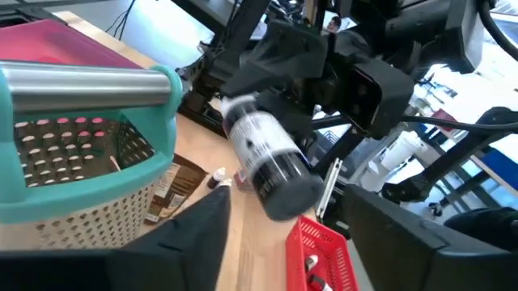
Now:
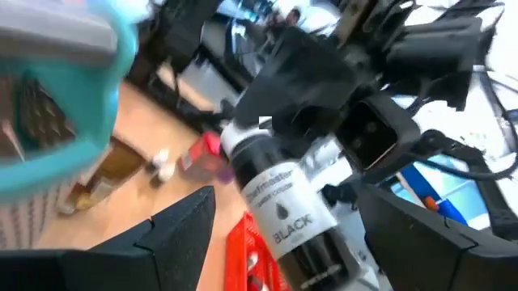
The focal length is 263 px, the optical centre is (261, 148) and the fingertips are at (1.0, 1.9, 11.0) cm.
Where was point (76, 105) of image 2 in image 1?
[150, 134]
